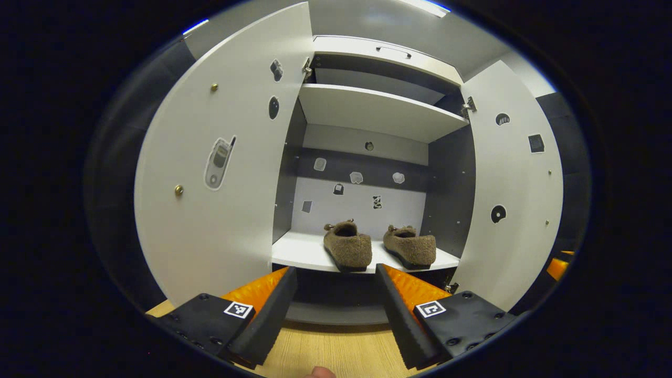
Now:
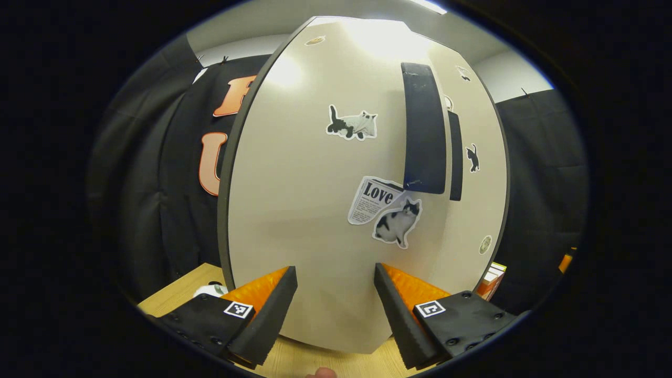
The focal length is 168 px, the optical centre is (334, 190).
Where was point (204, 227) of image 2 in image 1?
hidden
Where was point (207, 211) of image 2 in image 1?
hidden
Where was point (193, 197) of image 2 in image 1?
hidden
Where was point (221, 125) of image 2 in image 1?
hidden
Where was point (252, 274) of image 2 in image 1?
hidden
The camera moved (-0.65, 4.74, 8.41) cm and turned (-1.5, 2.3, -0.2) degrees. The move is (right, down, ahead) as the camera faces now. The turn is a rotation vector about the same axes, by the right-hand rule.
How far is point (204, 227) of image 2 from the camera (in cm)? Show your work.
Same point in image 1: hidden, so can't triangulate
Depth by eye ≈ 68.1 cm
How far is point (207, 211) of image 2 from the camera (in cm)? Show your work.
Same point in image 1: hidden, so can't triangulate
Depth by eye ≈ 68.2 cm
